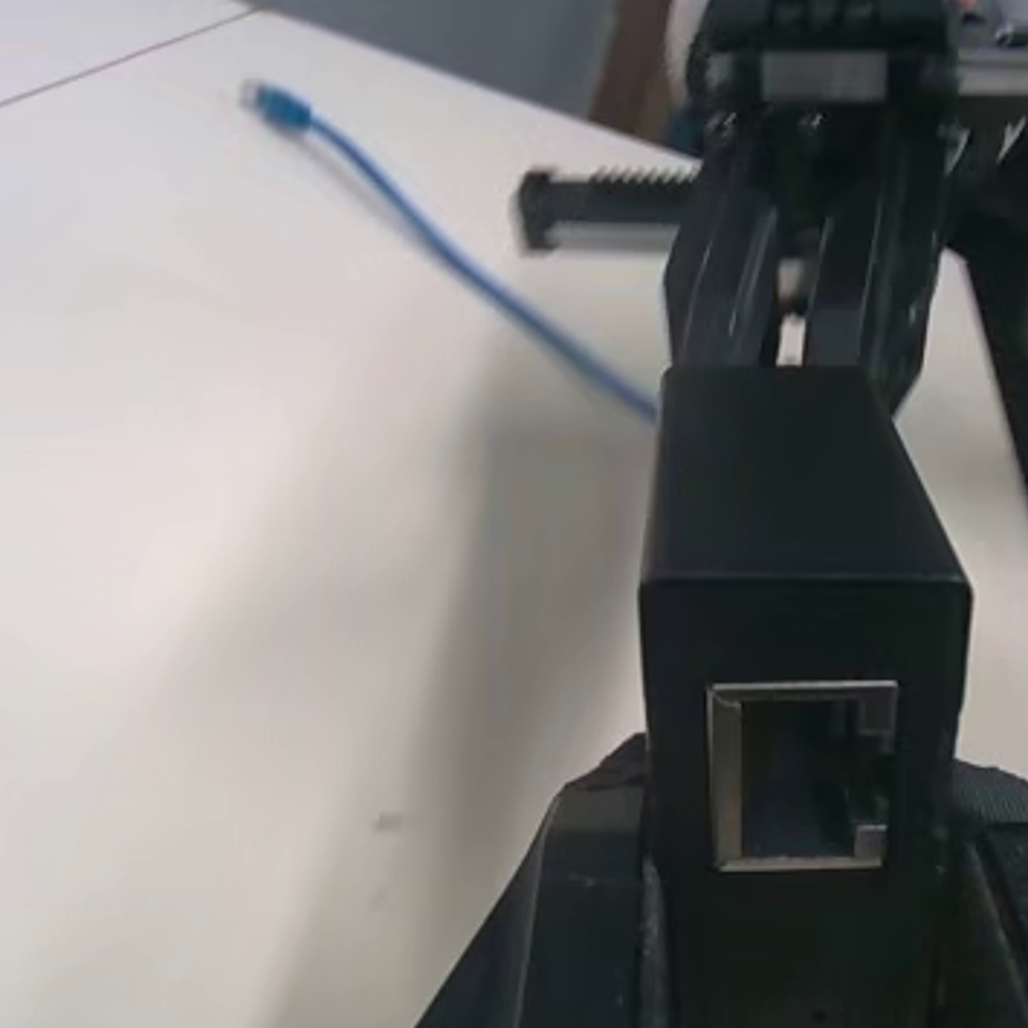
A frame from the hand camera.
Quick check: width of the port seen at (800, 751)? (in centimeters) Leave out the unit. 1.1
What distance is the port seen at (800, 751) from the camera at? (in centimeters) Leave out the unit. 7.2
